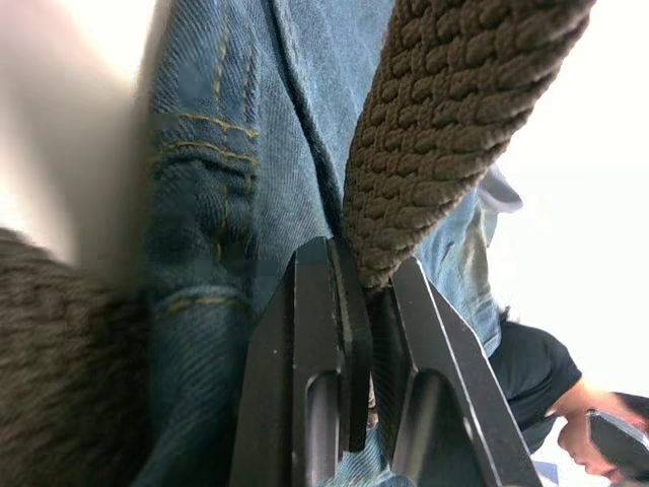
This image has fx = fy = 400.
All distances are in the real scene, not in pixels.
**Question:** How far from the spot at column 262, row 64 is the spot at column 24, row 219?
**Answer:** Taking depth into account, the spot at column 24, row 219 and the spot at column 262, row 64 are 0.068 metres apart.

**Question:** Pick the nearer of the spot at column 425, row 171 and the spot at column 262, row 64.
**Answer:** Of the spot at column 425, row 171 and the spot at column 262, row 64, the lower depth value goes to the spot at column 425, row 171.

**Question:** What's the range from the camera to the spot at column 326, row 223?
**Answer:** The z-distance from the camera to the spot at column 326, row 223 is 0.127 metres.

